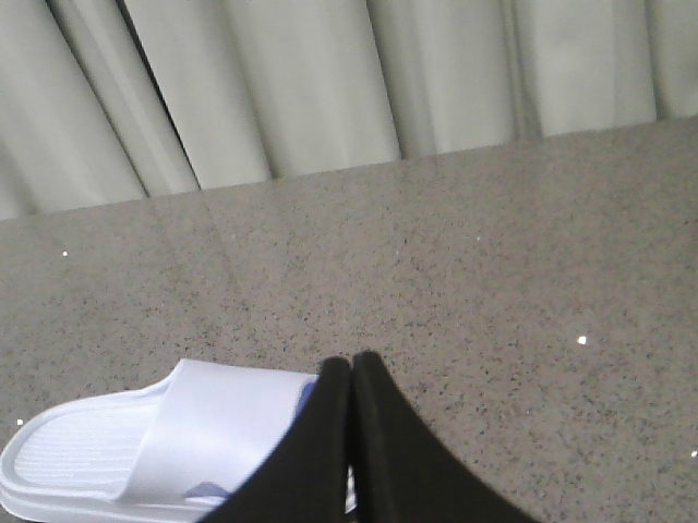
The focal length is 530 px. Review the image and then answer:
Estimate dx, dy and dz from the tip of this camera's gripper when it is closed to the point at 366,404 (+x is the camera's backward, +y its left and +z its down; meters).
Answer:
(0.027, -0.002, -0.006)

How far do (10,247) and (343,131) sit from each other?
430 millimetres

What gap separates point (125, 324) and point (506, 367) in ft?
1.071

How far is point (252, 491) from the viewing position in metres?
0.068

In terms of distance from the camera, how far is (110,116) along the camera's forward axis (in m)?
0.665

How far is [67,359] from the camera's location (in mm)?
448

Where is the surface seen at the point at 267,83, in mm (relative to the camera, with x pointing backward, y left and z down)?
(-643, 103, -200)

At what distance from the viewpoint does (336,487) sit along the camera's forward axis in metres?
0.068

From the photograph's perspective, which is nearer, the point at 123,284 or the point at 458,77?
the point at 123,284

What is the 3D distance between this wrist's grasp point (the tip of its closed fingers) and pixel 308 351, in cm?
28.6

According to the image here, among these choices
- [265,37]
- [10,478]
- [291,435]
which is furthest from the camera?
[265,37]

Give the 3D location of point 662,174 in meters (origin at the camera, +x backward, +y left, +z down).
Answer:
(-0.509, -0.292, -0.071)

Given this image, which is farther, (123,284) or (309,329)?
(123,284)

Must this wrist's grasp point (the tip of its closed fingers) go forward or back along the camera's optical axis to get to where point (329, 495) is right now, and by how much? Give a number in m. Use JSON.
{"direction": "back", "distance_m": 0.051}

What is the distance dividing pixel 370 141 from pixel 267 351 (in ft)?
1.090

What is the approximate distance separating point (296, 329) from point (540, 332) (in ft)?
0.597

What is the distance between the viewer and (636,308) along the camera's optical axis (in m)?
0.371

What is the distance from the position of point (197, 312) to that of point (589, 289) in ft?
1.048

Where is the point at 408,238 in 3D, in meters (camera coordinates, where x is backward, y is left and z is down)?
(-0.503, -0.052, -0.011)

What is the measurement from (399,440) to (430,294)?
1.154ft

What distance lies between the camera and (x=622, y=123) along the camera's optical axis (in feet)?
2.055

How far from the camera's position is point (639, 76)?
0.599 m

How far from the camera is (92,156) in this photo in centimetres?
68.2

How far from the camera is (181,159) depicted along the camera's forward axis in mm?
682

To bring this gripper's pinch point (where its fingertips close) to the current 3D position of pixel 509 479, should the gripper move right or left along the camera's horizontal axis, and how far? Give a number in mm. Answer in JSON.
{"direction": "right", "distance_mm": 82}

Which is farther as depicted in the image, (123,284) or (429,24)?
(429,24)

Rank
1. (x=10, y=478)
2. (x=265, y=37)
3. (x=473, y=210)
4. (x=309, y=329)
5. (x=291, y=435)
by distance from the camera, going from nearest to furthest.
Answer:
(x=291, y=435), (x=10, y=478), (x=309, y=329), (x=473, y=210), (x=265, y=37)
